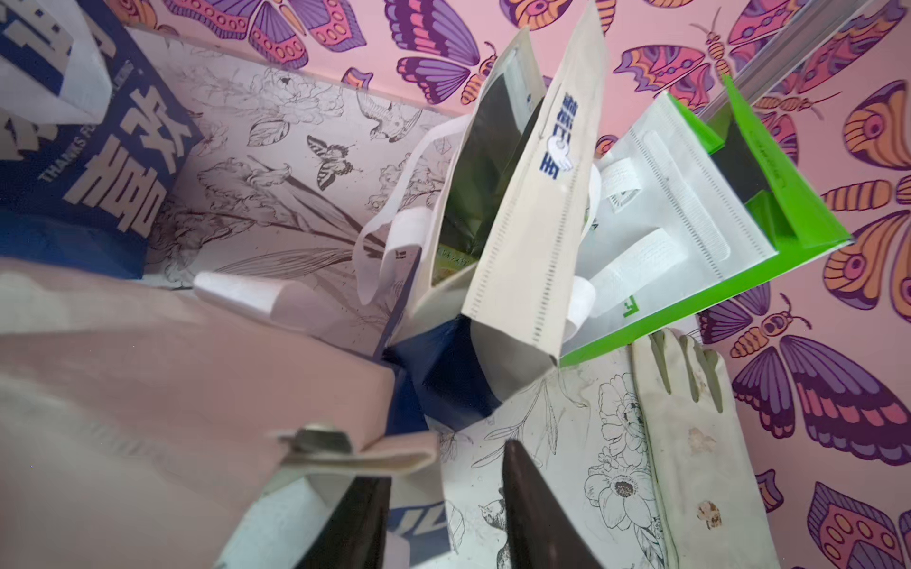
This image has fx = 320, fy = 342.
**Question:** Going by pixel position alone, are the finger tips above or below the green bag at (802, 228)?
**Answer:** Below.

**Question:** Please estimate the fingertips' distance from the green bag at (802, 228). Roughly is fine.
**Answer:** 224 millimetres.

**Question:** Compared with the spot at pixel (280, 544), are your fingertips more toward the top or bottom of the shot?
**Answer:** Top.

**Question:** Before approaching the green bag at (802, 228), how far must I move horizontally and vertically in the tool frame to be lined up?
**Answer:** Right by 193 millimetres and up by 33 millimetres.

